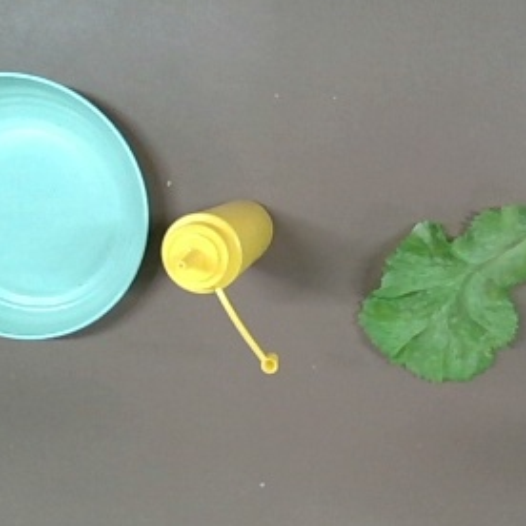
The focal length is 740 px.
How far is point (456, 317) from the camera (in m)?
0.566
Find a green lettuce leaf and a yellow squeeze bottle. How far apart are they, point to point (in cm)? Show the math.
Green lettuce leaf: at (437, 317), depth ≈ 56.7 cm
Yellow squeeze bottle: at (208, 246), depth ≈ 41.7 cm
Offset in the image plane ≈ 15.2 cm
Depth offset = 56.7 - 41.7 = 15.0 cm
Straight-line distance = √(offset in the image plane² + depth offset²) = √(15.2² + 15.0²) = 21.4 cm
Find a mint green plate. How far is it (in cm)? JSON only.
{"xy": [14, 183], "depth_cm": 56.1}
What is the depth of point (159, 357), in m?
0.592
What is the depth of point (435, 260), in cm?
55.5
